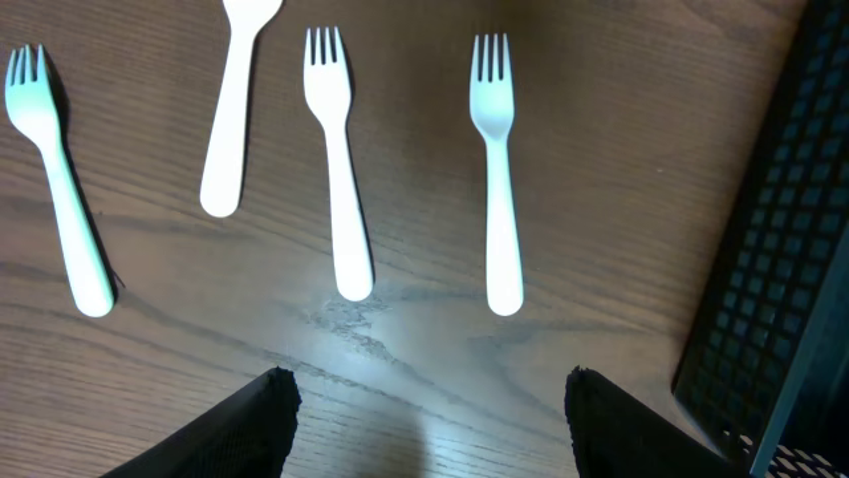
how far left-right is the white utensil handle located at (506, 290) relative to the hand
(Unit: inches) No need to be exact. 2 inches right.
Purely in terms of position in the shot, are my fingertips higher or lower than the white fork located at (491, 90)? Lower.
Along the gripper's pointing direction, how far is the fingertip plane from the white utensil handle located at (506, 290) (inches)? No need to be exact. 6 inches.
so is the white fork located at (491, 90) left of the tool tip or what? No.
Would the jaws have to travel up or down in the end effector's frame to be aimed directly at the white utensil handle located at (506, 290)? Down.
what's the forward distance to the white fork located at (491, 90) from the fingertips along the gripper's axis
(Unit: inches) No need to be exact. 7 inches.
